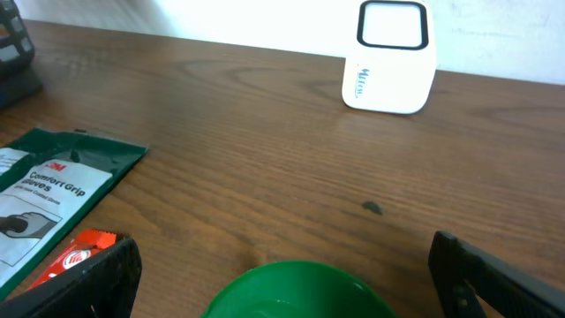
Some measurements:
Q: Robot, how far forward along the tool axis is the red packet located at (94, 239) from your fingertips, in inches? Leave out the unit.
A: 3.1
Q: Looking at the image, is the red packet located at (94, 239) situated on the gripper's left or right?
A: left
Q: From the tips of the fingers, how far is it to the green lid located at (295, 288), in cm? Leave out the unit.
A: 1.0
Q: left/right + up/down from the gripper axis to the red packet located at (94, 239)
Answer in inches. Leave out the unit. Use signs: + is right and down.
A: [-4.9, 2.3]
